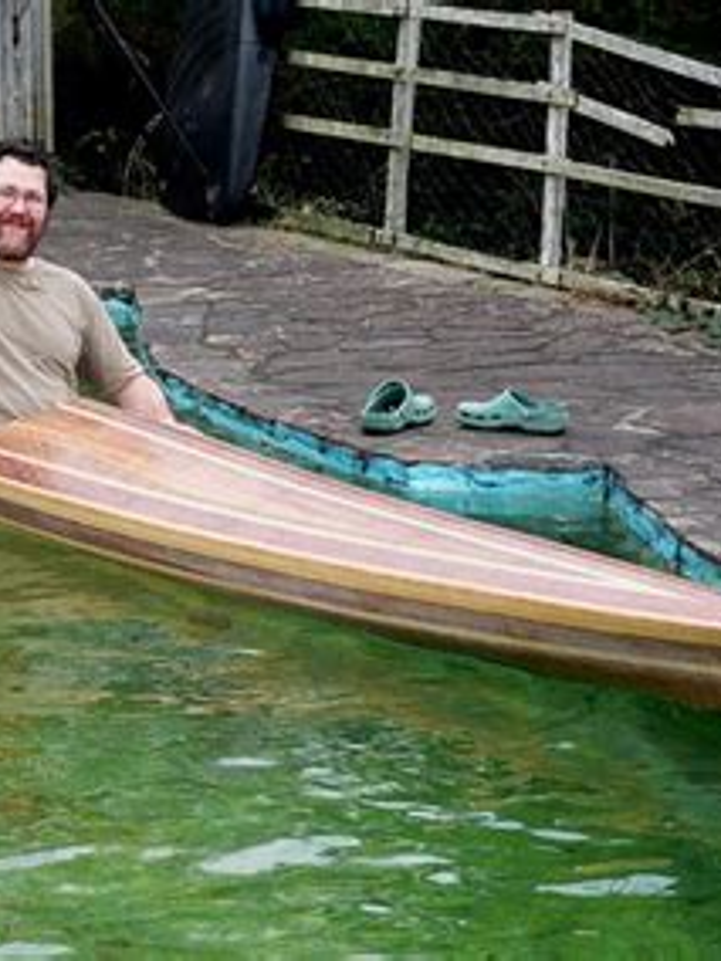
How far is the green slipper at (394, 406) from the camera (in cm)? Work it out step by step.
Opposite edges: (361, 411), (438, 411)
Actual size across the view ≈ 26.0 cm
Size in the image = 438 - 361 = 77 px
Focal length ≈ 2720 px
Depth = focal length × actual size / size in the image = 2720 × 26.0 / 77 = 918.4 cm
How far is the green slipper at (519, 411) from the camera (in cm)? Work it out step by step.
Opposite edges: (456, 408), (570, 417)
Actual size across the view ≈ 37.9 cm
Size in the image = √((570 - 456)² + (417 - 408)²) = 114 px
Depth = focal length × actual size / size in the image = 2720 × 37.9 / 114 = 904.3 cm
